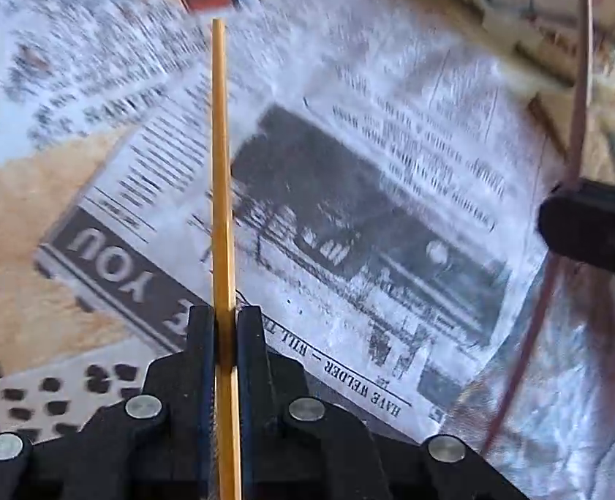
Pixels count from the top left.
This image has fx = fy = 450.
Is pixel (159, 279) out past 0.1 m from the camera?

yes

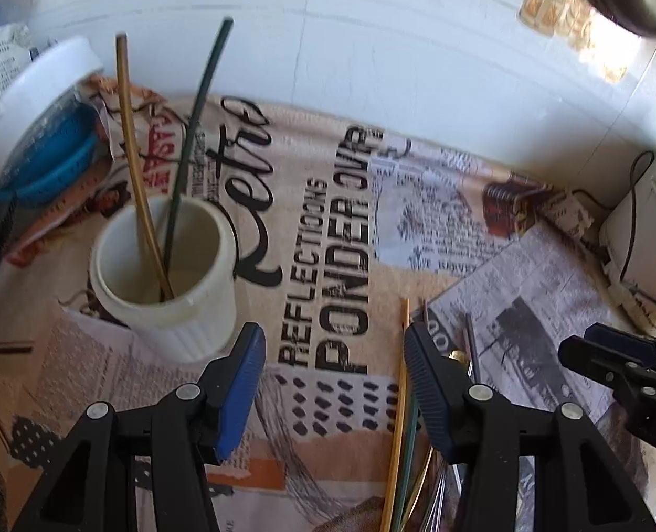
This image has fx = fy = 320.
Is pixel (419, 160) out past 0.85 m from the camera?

no

